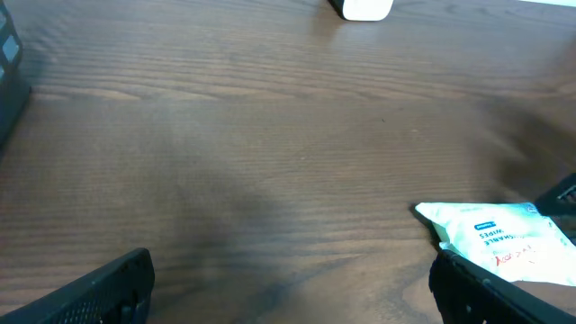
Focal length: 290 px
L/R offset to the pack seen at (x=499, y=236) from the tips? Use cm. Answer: It's 16.3 centimeters right.
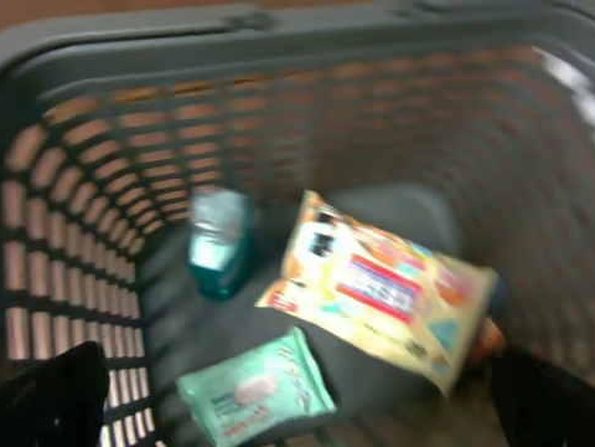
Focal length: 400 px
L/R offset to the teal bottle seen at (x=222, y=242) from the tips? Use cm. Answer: It's 5.3 centimeters left.
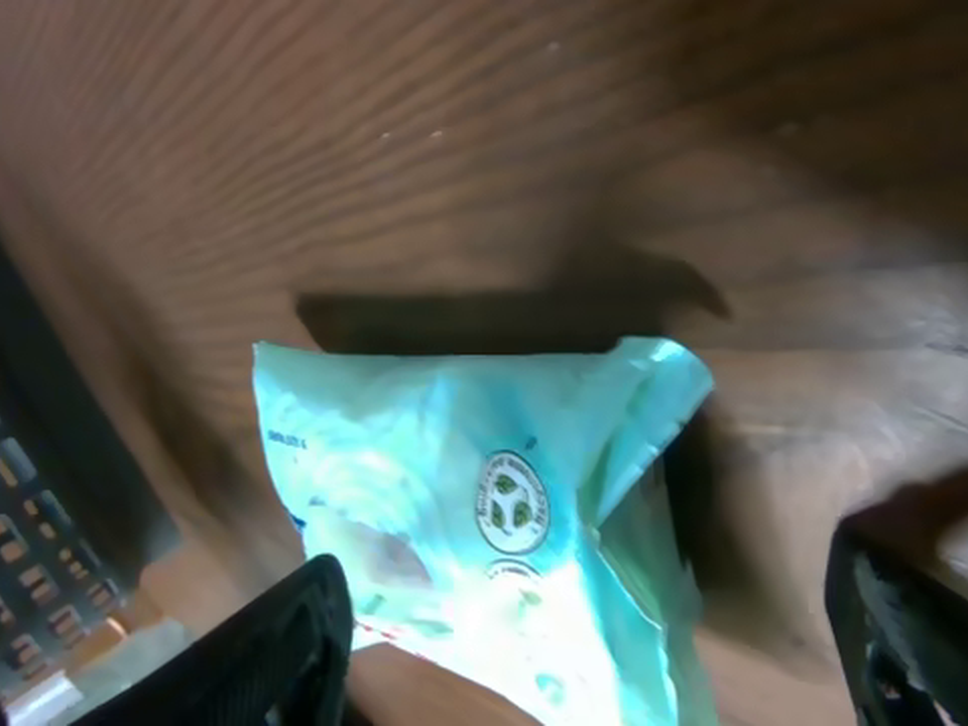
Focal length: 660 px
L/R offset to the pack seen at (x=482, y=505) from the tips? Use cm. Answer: It's 1.4 centimeters left.
